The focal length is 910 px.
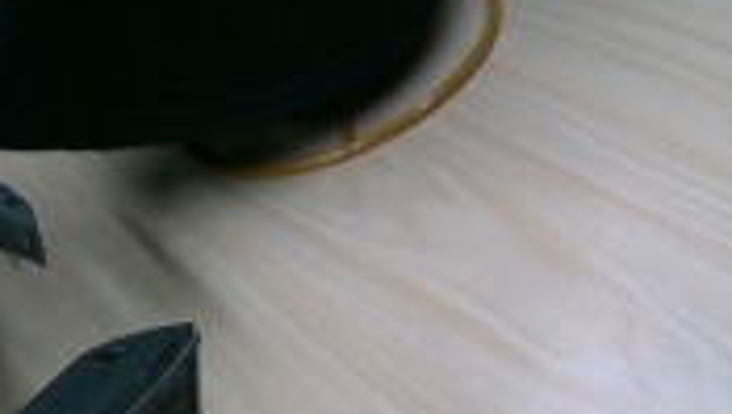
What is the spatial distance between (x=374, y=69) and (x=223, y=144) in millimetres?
81

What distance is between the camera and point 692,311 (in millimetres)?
252

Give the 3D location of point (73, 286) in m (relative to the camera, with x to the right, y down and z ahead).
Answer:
(-0.118, 0.033, 0.378)

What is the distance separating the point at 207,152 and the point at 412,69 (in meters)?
0.10

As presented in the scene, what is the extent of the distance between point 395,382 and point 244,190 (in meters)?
0.13

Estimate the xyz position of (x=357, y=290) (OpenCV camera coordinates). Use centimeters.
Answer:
(-0.2, 2.9, 31.1)

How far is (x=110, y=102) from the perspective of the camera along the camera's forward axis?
327 millimetres

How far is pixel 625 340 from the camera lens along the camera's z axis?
0.25 metres

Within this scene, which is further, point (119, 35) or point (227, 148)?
point (227, 148)

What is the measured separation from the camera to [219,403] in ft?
0.98

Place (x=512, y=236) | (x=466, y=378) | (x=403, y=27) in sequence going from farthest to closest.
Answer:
(x=403, y=27) → (x=512, y=236) → (x=466, y=378)

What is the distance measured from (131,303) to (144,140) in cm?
6.4

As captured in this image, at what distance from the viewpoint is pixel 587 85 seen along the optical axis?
1.134 feet

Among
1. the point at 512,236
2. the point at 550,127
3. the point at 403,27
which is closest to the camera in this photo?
the point at 512,236

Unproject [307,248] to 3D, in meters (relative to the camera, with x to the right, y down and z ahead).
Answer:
(-0.021, 0.016, 0.338)

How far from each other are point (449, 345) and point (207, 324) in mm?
97

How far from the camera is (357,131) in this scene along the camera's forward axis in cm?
37.8

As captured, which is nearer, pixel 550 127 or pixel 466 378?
pixel 466 378

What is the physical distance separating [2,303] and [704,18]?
0.30m

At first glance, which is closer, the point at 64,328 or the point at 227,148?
the point at 64,328

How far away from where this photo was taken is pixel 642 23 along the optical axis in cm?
36.2

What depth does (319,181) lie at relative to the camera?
36.5 centimetres

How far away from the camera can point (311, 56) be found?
35.3 centimetres
